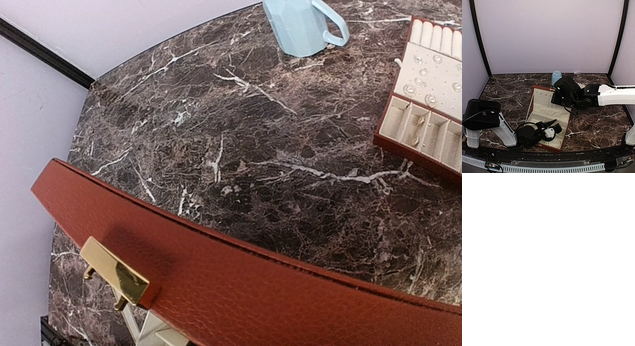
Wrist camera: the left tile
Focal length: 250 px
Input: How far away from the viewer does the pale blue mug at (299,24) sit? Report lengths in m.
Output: Close to 0.268 meters.
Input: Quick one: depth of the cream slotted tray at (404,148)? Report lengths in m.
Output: It's roughly 0.206 meters from the lens.
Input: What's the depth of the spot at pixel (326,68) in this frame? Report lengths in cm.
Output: About 29.8 centimeters.
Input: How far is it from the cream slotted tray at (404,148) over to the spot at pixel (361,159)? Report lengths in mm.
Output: Approximately 52 millimeters.
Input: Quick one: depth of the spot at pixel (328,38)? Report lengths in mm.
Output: About 288 millimeters from the camera.
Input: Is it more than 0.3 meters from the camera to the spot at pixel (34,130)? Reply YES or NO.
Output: YES
